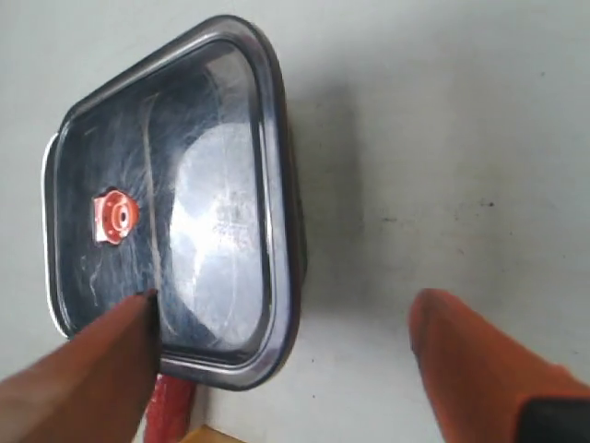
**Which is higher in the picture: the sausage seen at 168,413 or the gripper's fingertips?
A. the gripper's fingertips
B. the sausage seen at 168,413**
A.

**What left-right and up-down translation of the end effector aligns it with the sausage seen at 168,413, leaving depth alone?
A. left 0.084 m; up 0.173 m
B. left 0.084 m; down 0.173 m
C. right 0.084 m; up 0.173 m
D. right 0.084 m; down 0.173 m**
B.

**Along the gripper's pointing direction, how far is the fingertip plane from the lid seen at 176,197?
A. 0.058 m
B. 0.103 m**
B.

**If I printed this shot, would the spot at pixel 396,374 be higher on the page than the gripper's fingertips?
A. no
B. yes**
A.

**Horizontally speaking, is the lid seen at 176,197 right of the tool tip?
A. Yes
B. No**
B.

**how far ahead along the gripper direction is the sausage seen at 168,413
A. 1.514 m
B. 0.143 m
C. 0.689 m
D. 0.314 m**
B.

